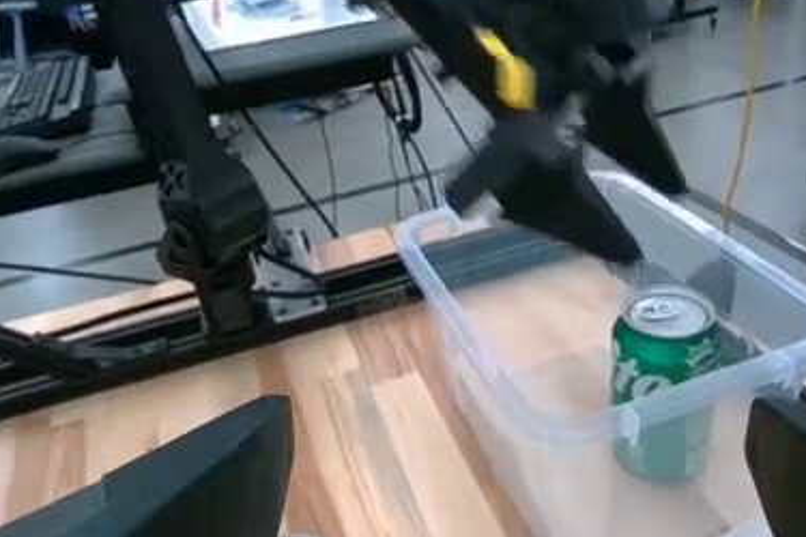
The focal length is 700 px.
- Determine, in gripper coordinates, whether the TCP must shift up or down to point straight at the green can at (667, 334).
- Down.
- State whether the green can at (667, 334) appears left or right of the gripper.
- Right.
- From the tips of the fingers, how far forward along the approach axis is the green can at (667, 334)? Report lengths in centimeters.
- 27.9 centimeters.
